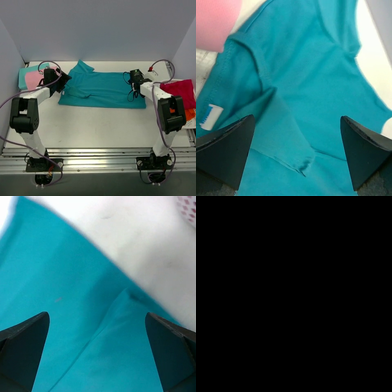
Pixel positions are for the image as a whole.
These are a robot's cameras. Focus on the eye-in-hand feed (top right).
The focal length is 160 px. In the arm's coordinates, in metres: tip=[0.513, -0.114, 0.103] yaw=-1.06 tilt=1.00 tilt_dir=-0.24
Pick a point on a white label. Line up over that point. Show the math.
White label: at (211, 116)
Where the gripper would land: (256, 104)
Error right in the image ≈ -0.051 m
Error up in the image ≈ -0.006 m
Image right, in the arm's axes = (cos(yaw), sin(yaw)) = (cos(-1.06), sin(-1.06)) = (0.489, -0.872)
Image up, in the arm's axes = (-sin(yaw), cos(yaw)) = (0.872, 0.489)
Move = error right × image right + error up × image up = -0.051 × (0.489, -0.872) + (-0.006) × (0.872, 0.489) = (-0.030, 0.042) m
Target = tip + move = (0.513, -0.114) + (-0.030, 0.042) = (0.483, -0.072) m
Distance to move = √((-0.030)² + 0.042²) = 0.052 m
Lined up to begin with (within 0.02 m)? 0.052 ≥ 0.02, so no
